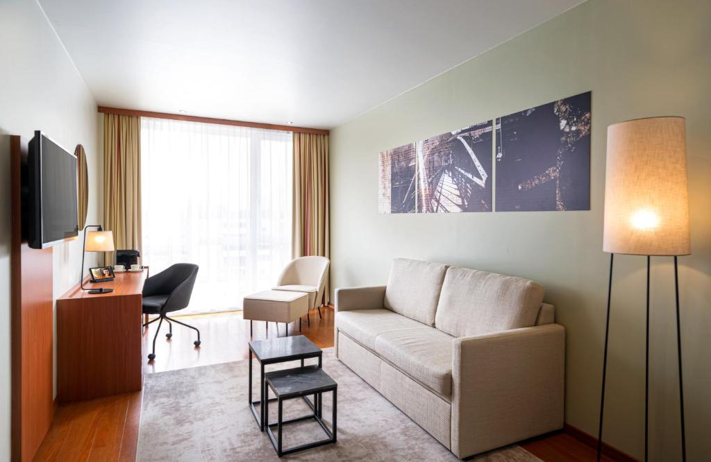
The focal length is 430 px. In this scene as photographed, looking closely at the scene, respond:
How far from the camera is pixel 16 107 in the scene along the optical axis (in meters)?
2.31

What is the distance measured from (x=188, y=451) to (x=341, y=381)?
1.35 metres

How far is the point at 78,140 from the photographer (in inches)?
159

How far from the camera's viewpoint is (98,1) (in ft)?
8.75

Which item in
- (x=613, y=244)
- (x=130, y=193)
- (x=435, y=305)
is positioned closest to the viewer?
(x=613, y=244)

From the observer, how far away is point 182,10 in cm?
277

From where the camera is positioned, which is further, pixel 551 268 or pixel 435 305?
pixel 435 305

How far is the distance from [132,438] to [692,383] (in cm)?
311

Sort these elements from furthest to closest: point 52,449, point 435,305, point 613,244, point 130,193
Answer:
point 130,193 > point 435,305 > point 52,449 > point 613,244

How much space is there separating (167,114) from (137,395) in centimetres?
369

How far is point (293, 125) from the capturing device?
6246 mm

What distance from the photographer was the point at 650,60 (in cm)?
227

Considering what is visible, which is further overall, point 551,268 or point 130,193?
point 130,193

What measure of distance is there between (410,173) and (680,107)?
8.28 ft

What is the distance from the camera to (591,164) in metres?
2.56

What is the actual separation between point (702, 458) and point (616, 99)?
189 cm

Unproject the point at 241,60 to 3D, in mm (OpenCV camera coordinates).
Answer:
(-964, -1438, 3629)

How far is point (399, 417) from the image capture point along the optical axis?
2.92m

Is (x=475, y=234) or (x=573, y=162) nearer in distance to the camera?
(x=573, y=162)

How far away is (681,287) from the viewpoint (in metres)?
2.15

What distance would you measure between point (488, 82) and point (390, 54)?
814 mm

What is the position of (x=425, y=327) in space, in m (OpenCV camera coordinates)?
(0.56, 0.77, 3.41)

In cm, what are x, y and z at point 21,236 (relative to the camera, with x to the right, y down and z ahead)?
(-173, 3, 223)
